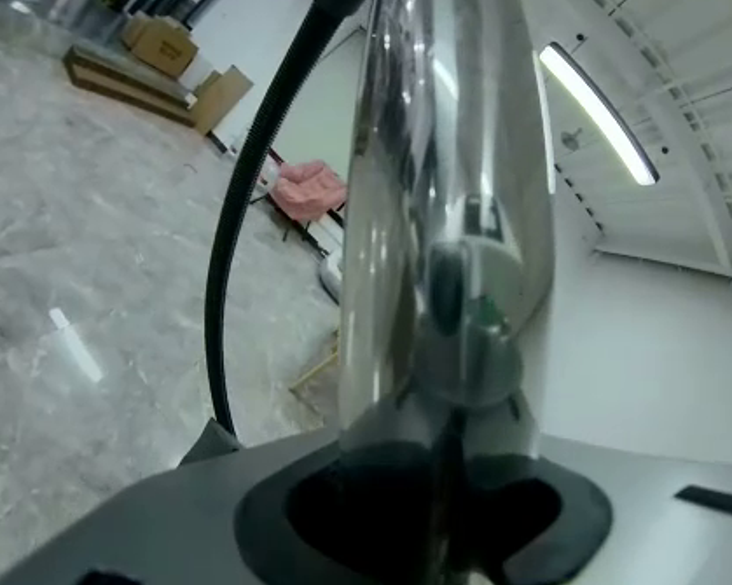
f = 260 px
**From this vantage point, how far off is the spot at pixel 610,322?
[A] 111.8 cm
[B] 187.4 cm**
[B] 187.4 cm

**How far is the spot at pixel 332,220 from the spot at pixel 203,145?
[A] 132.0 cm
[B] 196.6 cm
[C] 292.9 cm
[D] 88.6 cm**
[B] 196.6 cm

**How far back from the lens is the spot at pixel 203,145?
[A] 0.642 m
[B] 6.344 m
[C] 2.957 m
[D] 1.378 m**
[C] 2.957 m

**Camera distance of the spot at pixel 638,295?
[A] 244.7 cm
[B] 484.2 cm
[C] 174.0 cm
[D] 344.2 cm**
[C] 174.0 cm

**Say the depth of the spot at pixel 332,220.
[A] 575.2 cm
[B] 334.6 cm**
[B] 334.6 cm

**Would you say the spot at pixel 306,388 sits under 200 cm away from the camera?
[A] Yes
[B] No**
[A] Yes

